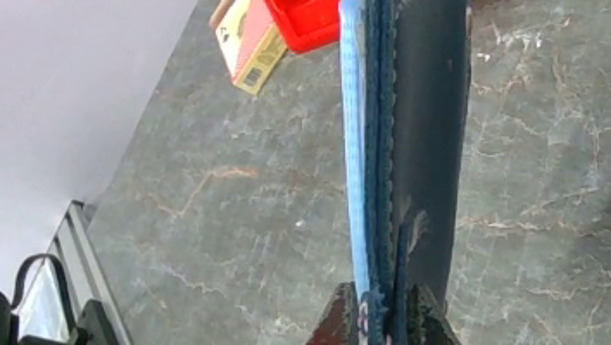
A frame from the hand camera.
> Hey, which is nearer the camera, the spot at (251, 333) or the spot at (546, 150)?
The spot at (546, 150)
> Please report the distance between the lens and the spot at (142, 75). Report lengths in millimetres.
Around 829mm
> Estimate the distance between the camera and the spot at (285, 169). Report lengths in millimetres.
Around 477mm
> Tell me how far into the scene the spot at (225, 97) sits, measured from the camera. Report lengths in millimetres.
Around 602mm
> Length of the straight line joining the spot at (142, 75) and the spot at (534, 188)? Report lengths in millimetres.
Around 604mm
